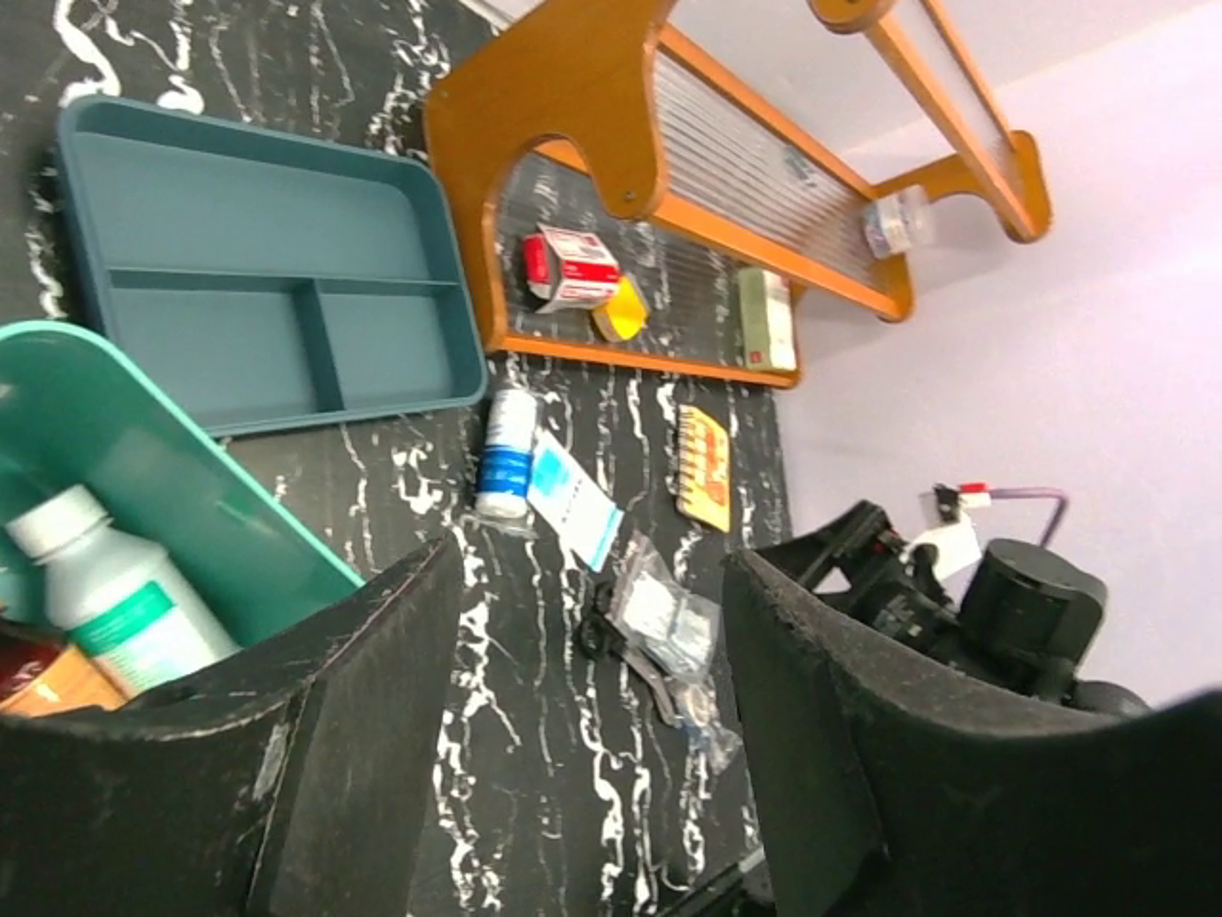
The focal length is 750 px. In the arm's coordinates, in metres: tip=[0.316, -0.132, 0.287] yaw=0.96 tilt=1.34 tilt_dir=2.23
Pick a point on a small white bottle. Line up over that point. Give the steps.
Small white bottle: pixel (121, 600)
Going straight down, the gripper lands at: (123, 625)
Gap right in the picture ≈ -0.003 m
Gap up in the picture ≈ 0.009 m
Picture right, in the arm's axes = (cos(yaw), sin(yaw)) = (cos(0.96), sin(0.96)) = (0.574, 0.819)
Picture up, in the arm's axes = (-sin(yaw), cos(yaw)) = (-0.819, 0.574)
Move = gap right * picture right + gap up * picture up = -0.003 * (0.574, 0.819) + 0.009 * (-0.819, 0.574) = (-0.009, 0.003) m
Target = tip + move = (0.316, -0.132) + (-0.009, 0.003) = (0.307, -0.129) m
Length of the move = sqrt((-0.009)^2 + 0.003^2) = 0.009 m
Lined up before moving (within 0.02 m)? 0.009 < 0.02, so yes
